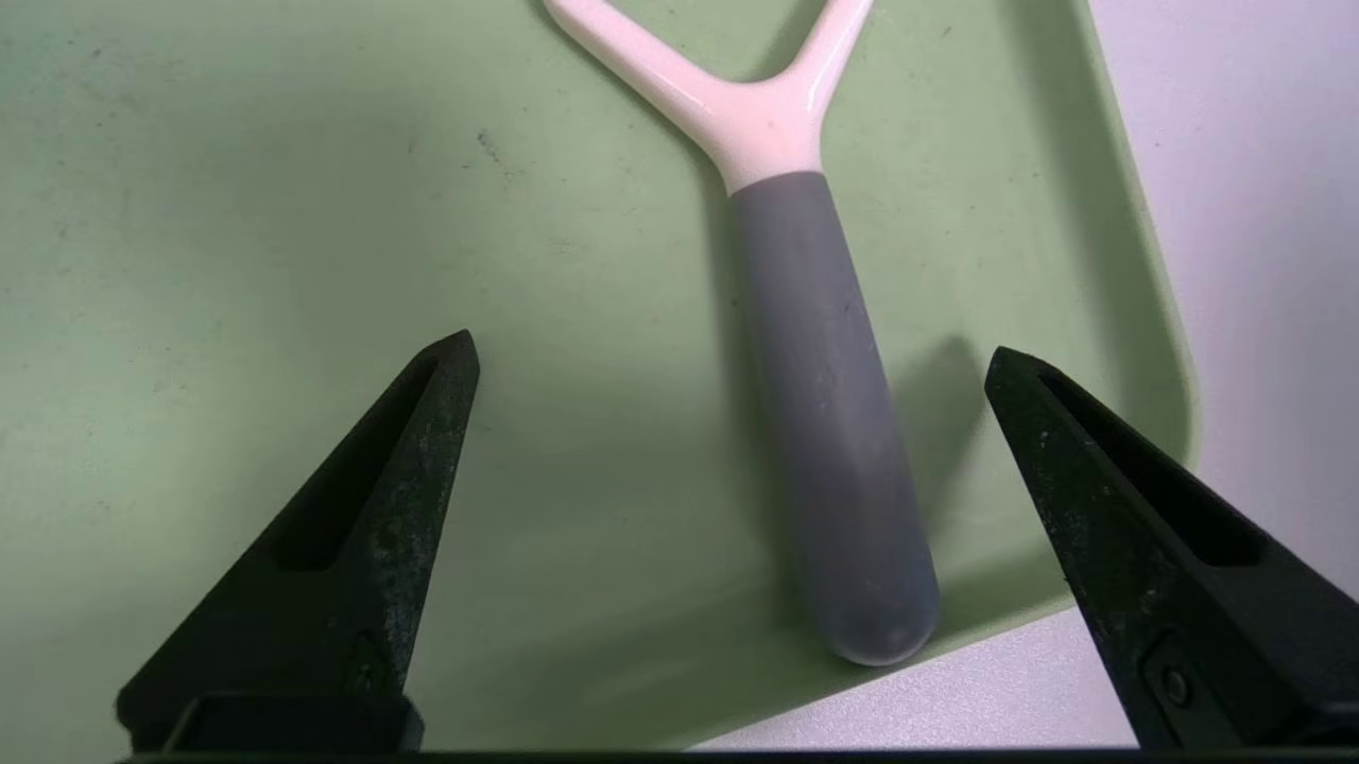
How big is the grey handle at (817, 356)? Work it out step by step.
Real size ≈ 8.4 cm
Edges: (777, 177), (887, 663)
Size in pixels = √((887 - 777)² + (663 - 177)²) = 498 px
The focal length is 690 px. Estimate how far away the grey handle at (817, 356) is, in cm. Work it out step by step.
Depth = focal length × real size / size in pixels = 690 × 8.4 / 498 = 11.6 cm
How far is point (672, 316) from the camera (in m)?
0.129
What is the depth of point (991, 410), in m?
0.134
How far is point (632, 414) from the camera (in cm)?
13.0
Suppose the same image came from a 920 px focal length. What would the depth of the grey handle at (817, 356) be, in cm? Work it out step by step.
Depth = focal length × real size / size in pixels = 920 × 8.4 / 498 = 15.5 cm
